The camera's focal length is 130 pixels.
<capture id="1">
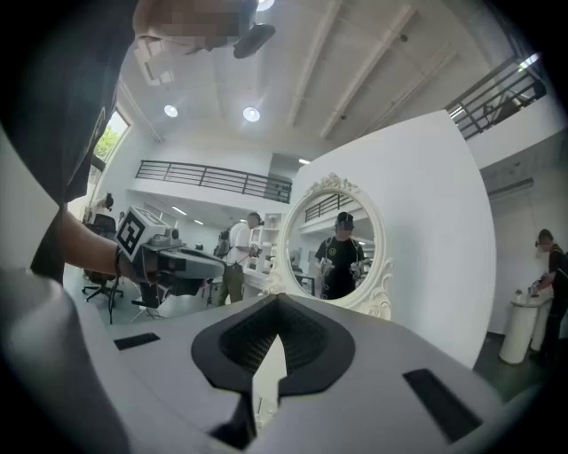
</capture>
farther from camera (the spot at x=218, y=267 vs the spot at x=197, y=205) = The spot at x=197, y=205.
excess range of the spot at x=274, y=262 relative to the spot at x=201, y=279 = 569 millimetres.
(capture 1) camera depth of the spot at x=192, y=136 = 3607 millimetres.
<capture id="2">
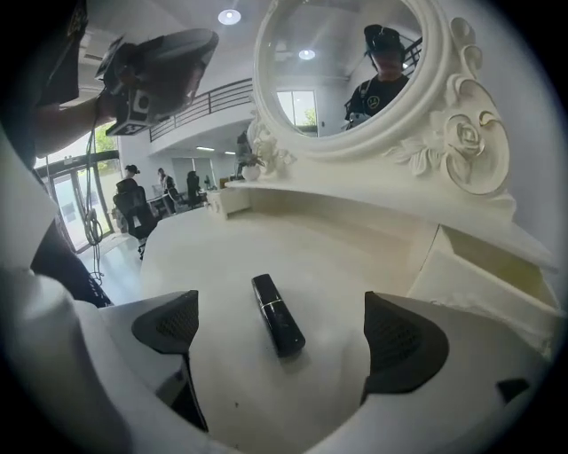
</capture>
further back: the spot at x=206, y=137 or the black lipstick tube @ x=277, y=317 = The spot at x=206, y=137.
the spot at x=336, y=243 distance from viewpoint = 220 millimetres.
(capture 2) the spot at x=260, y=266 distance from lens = 183 millimetres.
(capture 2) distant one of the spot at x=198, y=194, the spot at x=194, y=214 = The spot at x=198, y=194.
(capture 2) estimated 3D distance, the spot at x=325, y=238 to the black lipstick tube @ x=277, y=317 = 171 millimetres.
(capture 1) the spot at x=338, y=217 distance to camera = 718 millimetres.
